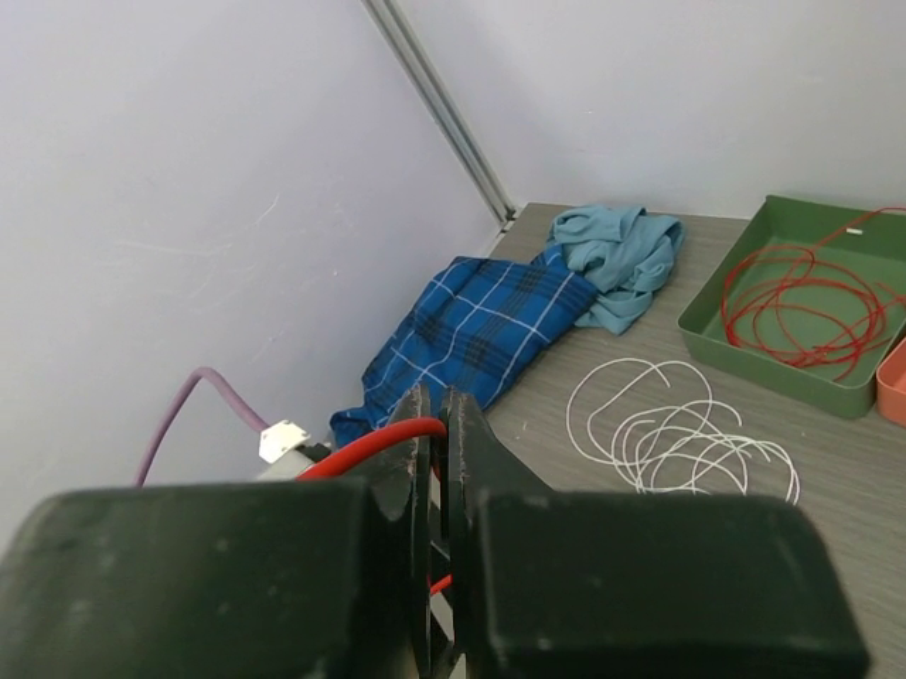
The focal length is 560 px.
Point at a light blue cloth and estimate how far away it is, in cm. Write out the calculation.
Pixel: (624, 248)
Endpoints: (592, 326), (624, 209)
Apparent size = √((624 − 592)² + (326 − 209)²) = 121 px
Real size ≈ 15.6 cm
Depth = focal length × real size / apparent size = 560 × 15.6 / 121 = 72.2 cm
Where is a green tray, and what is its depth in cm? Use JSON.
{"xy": [872, 255], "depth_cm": 58.4}
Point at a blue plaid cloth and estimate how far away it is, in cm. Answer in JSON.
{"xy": [486, 314], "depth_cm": 74.2}
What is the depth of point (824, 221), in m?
0.593
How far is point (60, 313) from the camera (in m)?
0.595
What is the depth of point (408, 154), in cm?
84.7
